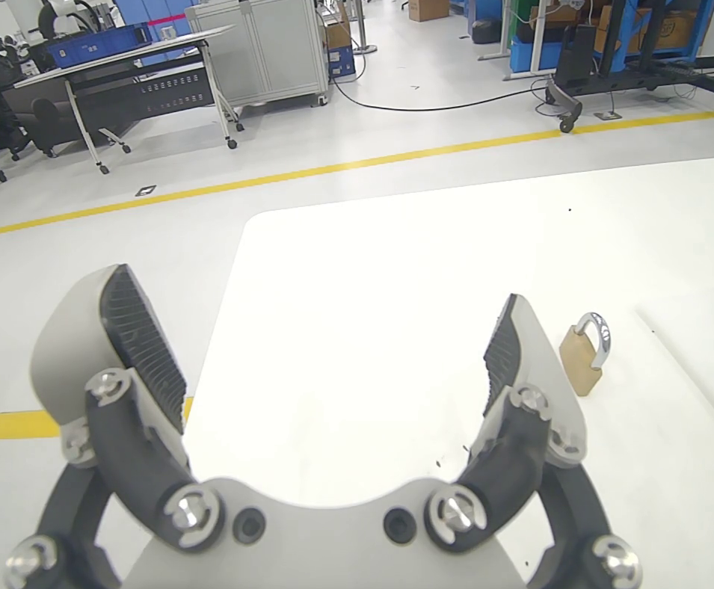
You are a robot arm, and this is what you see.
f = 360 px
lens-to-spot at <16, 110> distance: 2.71 m.
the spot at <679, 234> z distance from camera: 0.39 m.
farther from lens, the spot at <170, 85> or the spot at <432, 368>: The spot at <170, 85>.
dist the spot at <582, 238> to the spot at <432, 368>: 0.24 m.
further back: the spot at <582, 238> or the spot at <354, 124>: The spot at <354, 124>.
